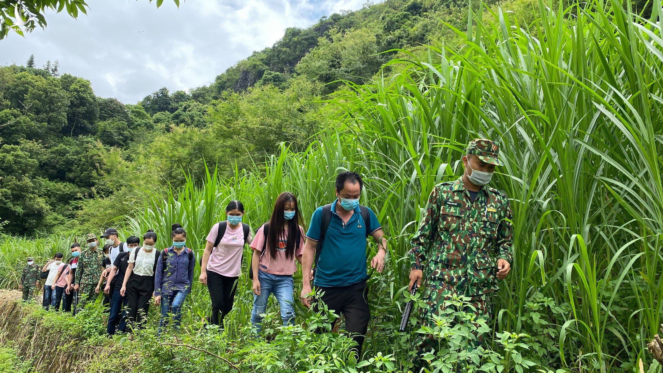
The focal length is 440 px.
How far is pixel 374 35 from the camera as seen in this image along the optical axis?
39375 mm

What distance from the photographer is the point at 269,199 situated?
4.20 m

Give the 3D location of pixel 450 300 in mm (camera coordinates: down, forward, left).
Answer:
(484, 1887, -504)

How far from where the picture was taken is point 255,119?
778 inches

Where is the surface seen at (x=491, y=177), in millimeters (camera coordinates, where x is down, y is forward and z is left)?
(-43, 2043, -735)

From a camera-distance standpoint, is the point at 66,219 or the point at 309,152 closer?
the point at 309,152

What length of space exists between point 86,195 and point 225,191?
33.7m

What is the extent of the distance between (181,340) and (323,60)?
33.5 m

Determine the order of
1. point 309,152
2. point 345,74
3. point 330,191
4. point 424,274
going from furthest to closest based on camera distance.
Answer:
point 345,74 > point 309,152 > point 330,191 > point 424,274

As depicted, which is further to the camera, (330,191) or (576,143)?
(330,191)

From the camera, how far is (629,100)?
1.91 meters

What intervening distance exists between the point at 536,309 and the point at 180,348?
212cm

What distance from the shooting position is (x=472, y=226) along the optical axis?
2090mm

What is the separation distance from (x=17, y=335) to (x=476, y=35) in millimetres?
7405

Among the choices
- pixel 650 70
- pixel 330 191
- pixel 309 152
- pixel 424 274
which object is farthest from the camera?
pixel 309 152

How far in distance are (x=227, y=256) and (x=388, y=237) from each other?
1.58 m

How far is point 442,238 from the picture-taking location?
2.13 metres

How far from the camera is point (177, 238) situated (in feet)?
14.4

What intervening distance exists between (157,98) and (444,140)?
7535 centimetres

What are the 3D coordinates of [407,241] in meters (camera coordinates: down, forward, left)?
(0.32, 2.56, -0.44)

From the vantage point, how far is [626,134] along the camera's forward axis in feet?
5.73

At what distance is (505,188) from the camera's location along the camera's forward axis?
7.72ft
